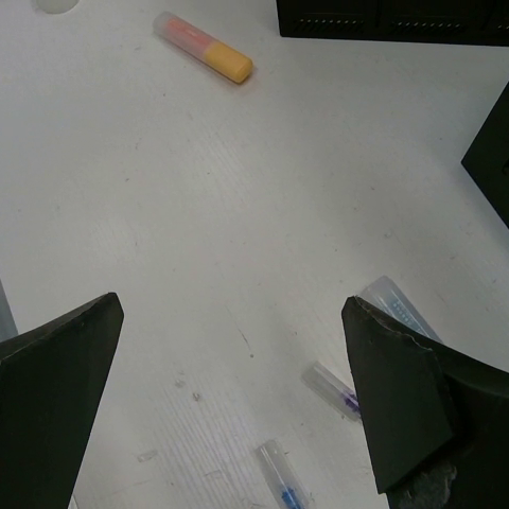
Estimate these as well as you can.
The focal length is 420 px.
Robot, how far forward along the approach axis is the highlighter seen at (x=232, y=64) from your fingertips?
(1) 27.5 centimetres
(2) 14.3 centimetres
(1) 27.5 centimetres
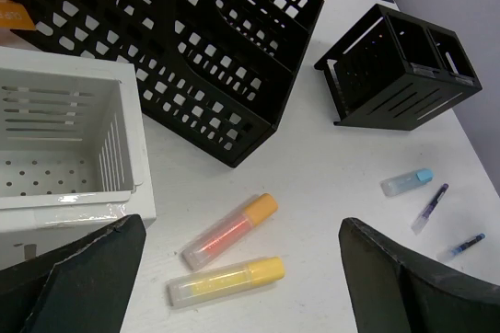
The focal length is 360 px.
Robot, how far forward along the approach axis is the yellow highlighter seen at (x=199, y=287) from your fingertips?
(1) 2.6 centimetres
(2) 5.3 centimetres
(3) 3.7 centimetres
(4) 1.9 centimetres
(2) 5.3 centimetres
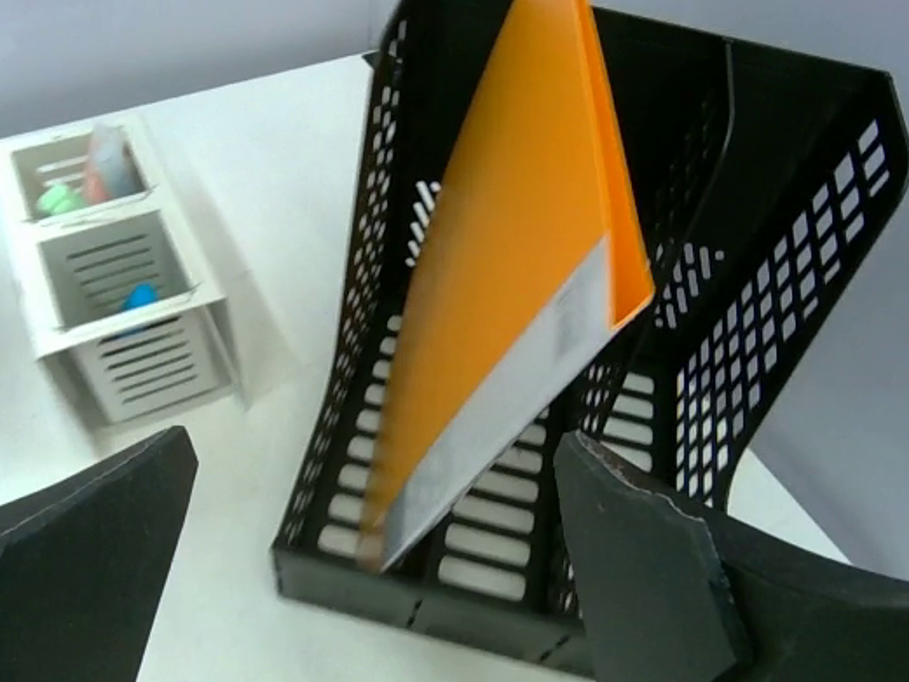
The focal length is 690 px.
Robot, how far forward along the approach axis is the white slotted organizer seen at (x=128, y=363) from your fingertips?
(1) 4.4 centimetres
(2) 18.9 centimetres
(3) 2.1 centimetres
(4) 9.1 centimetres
(2) 18.9 centimetres
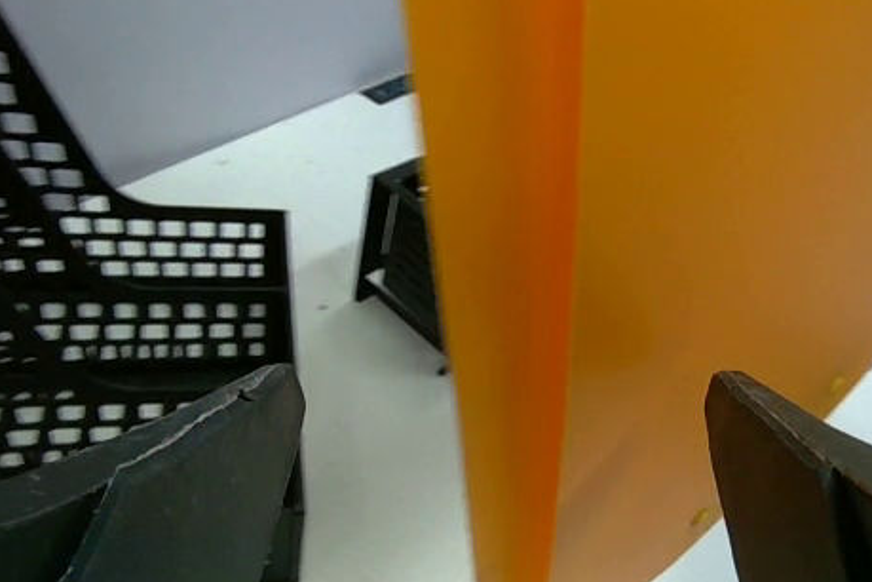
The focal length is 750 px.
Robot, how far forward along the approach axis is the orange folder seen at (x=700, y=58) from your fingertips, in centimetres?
2.4 centimetres
